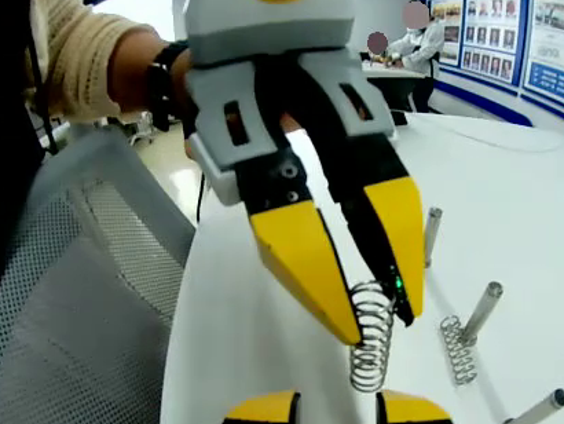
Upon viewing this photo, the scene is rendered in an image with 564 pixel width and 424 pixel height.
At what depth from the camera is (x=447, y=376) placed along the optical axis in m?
0.14

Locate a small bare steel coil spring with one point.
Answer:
(373, 329)

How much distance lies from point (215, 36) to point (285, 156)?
64 millimetres

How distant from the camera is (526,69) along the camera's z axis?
1.70 meters

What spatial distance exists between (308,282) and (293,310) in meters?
0.14

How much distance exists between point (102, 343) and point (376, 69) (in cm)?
219.4

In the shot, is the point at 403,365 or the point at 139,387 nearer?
the point at 403,365

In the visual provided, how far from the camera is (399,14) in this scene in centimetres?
342.1

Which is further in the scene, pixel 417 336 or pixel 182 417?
pixel 417 336

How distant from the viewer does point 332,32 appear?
116 mm

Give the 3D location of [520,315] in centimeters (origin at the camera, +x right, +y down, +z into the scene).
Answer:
(19.5, 8.1, 16.7)

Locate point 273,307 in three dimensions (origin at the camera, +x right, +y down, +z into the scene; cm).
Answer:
(-0.8, 7.4, 21.9)

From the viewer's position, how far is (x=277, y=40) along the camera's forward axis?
0.12 metres

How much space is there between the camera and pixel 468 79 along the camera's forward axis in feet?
8.72

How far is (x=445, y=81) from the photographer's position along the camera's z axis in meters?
3.20

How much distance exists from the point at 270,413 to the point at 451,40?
4150mm

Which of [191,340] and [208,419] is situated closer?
[208,419]

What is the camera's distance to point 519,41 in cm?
167.5
